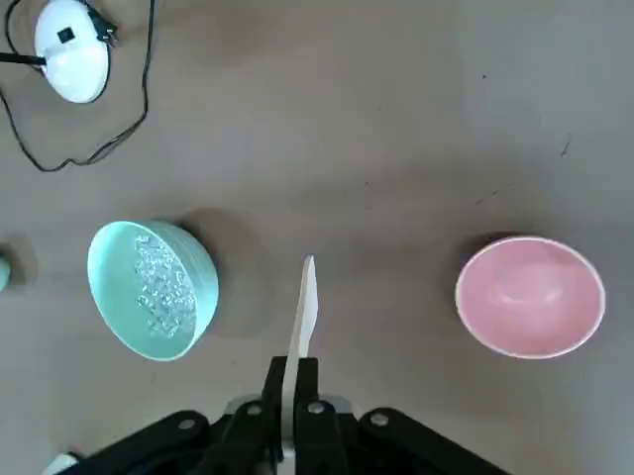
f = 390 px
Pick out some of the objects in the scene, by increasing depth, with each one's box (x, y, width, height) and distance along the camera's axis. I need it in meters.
- pink bowl: [456, 237, 149, 122], 0.382 m
- white oval device: [35, 0, 75, 103], 0.533 m
- mint green bowl: [87, 221, 132, 140], 0.562 m
- mint green bowl: [0, 256, 11, 35], 0.793 m

